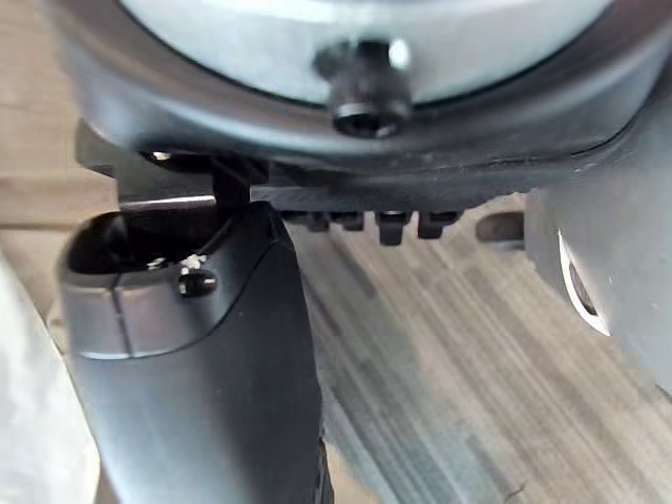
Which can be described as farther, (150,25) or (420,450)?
(420,450)

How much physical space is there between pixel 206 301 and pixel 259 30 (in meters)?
0.04

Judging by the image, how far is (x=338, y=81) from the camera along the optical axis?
0.143ft

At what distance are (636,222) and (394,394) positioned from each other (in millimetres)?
714

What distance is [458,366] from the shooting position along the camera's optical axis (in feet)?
2.14

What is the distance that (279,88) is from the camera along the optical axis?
0.05m

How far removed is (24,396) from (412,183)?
0.32 m

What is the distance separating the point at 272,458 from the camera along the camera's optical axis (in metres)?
0.06

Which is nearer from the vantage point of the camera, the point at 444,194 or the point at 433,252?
the point at 444,194

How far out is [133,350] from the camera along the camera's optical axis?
4.7cm

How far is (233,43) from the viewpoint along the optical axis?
0.04 m

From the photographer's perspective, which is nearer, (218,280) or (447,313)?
(218,280)

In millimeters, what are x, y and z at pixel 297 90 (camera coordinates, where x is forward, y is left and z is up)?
(47, 7, 24)

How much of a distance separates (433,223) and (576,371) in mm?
643

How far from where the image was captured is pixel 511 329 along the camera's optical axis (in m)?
0.60

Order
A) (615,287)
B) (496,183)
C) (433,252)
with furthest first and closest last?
(433,252)
(615,287)
(496,183)

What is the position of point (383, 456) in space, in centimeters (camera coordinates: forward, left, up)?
(56.2, -7.2, -35.2)

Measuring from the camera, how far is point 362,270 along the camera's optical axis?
0.70 metres

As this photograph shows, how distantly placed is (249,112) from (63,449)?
32.4 cm

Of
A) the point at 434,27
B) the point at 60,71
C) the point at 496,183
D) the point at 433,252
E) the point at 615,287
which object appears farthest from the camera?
the point at 433,252

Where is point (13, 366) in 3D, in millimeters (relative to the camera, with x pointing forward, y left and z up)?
(236, 250, -84)

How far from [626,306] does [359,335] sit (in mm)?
658

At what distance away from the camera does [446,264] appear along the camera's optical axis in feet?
2.07
